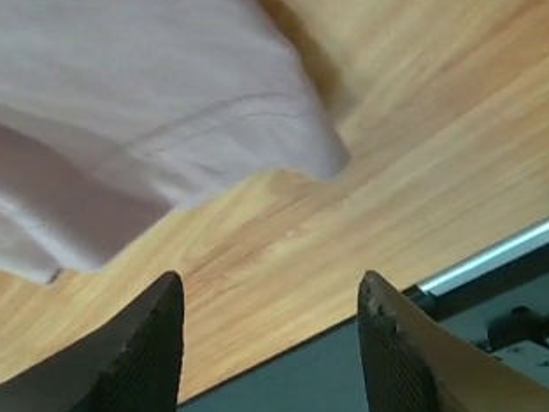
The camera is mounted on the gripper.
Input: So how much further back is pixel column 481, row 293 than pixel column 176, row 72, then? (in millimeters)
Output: 82mm
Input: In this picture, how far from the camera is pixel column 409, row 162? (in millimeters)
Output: 196mm
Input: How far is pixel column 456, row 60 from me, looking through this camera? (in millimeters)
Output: 164mm
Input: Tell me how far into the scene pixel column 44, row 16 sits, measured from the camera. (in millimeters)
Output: 156mm
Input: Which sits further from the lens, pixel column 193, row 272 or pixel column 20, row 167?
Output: pixel column 193, row 272
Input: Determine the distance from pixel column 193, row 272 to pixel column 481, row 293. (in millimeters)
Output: 107mm
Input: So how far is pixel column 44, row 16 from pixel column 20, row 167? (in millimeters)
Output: 52mm
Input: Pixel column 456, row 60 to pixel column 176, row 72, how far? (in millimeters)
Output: 69mm
